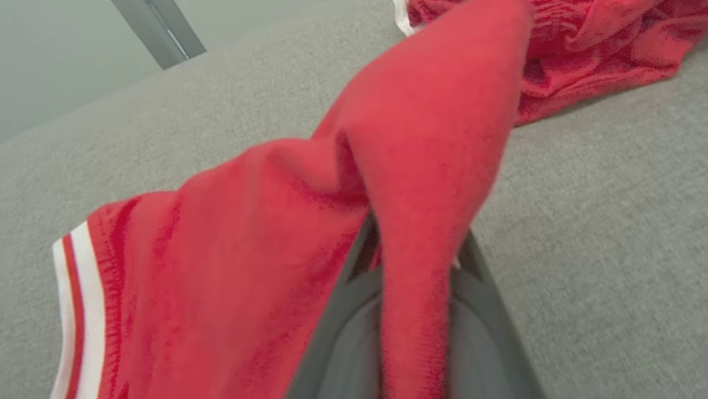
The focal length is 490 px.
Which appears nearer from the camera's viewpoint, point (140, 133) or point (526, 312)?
point (526, 312)

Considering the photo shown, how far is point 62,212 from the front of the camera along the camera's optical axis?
313mm

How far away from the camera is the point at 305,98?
307 mm

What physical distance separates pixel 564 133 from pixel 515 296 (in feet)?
0.278

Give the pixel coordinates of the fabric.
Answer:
(418, 209)

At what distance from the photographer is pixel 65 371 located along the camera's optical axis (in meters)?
0.211

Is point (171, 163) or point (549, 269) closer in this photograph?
point (549, 269)

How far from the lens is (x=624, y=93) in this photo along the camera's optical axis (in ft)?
0.728

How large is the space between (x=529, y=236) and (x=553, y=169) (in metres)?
0.036

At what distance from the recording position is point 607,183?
0.194 metres

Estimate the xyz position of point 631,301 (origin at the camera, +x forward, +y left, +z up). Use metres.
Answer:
(0.163, -0.095, -0.035)

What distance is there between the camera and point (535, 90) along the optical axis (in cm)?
22.0

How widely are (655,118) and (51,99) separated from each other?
725 millimetres

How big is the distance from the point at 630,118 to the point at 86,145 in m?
0.352

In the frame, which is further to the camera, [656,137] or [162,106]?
[162,106]

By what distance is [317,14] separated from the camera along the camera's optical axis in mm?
393

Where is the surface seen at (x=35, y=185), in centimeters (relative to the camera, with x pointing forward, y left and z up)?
(34.9, 21.7, 1.0)

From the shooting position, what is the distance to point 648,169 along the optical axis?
0.192 m
